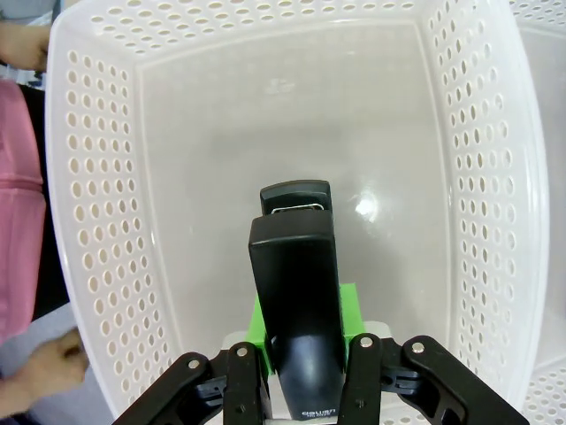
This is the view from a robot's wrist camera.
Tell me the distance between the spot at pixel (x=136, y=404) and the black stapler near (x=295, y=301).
~2.4in
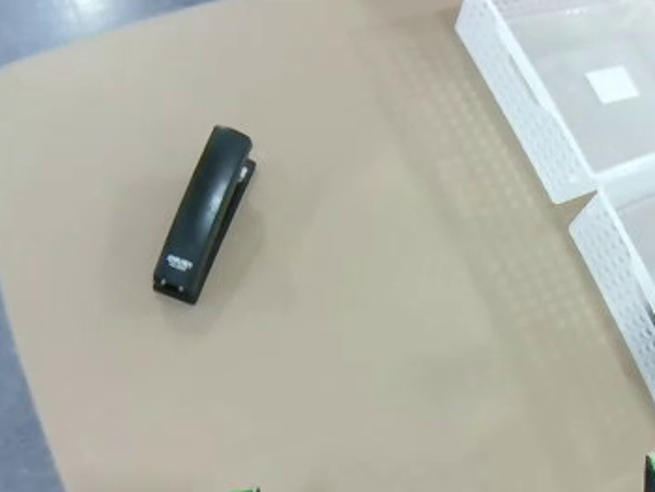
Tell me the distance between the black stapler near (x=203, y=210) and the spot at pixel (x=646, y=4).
~21.4in
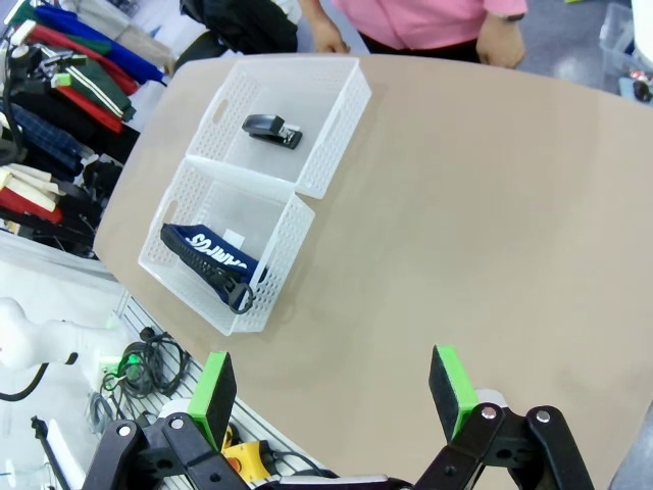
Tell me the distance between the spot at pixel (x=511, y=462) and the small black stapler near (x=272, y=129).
~22.5in
